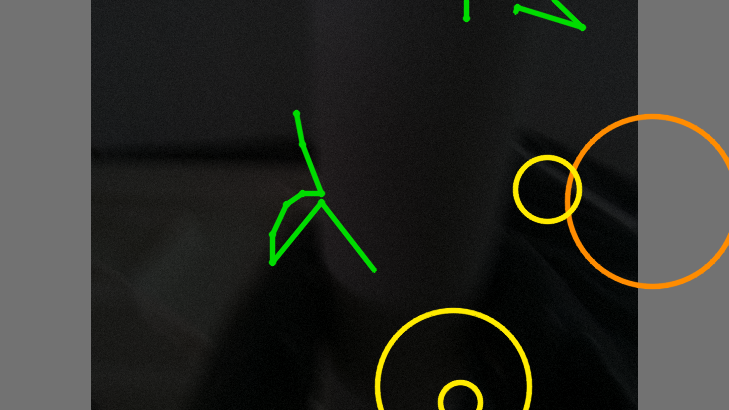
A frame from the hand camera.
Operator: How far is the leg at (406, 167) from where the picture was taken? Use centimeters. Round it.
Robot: 6 cm
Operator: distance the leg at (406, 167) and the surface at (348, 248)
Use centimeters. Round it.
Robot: 2 cm
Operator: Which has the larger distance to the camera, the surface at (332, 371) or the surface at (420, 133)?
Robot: the surface at (332, 371)
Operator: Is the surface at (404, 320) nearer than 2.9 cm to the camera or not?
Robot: nope
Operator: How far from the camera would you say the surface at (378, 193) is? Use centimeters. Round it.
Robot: 6 cm
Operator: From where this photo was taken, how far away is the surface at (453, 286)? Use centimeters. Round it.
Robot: 6 cm
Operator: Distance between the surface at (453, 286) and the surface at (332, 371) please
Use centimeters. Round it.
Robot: 4 cm
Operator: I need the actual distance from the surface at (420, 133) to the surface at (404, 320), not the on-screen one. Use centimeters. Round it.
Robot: 3 cm
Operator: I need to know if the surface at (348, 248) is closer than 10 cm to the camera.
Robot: yep
